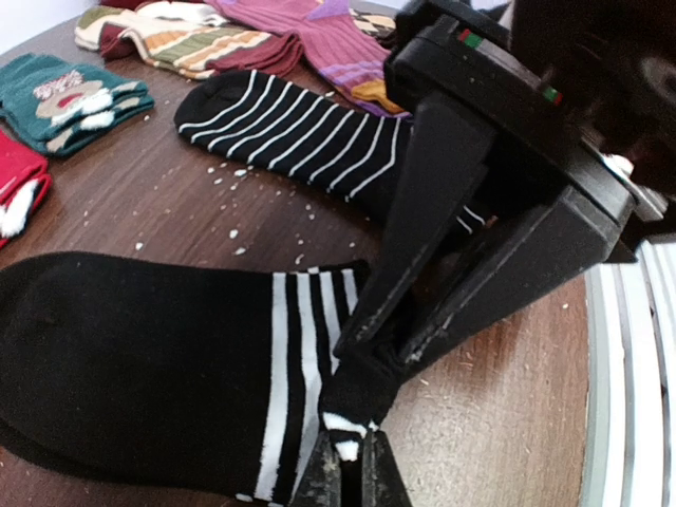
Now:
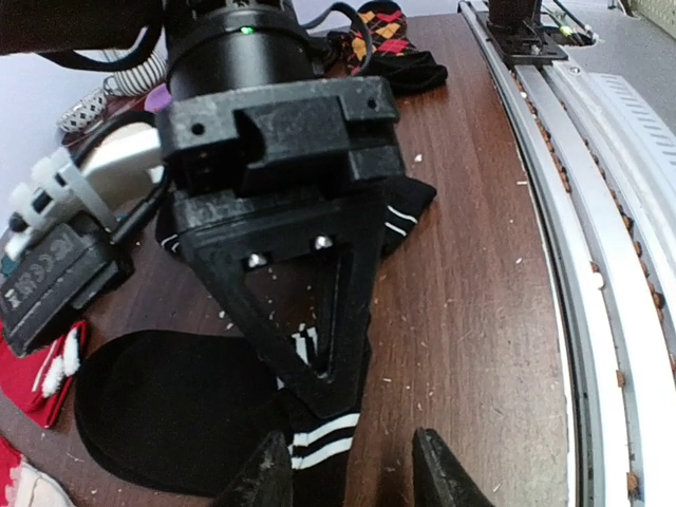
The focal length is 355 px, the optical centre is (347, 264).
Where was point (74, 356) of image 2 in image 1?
[22, 214]
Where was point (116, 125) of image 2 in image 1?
moved
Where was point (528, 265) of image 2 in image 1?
[572, 314]
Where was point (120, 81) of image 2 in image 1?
out of view
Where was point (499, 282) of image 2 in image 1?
[546, 319]
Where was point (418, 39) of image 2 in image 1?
hidden
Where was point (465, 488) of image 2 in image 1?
on the gripper
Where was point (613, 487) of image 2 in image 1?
out of view
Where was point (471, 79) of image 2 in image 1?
hidden
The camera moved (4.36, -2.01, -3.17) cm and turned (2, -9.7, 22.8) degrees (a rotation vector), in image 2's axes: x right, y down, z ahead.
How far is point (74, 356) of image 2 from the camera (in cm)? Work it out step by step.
Same point in image 1: (22, 214)
Lens distortion: too large to triangulate
Depth by eye ≈ 17.2 cm
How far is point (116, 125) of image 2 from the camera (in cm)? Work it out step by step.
Same point in image 1: it moved, so can't triangulate
Depth by eye ≈ 8.8 cm
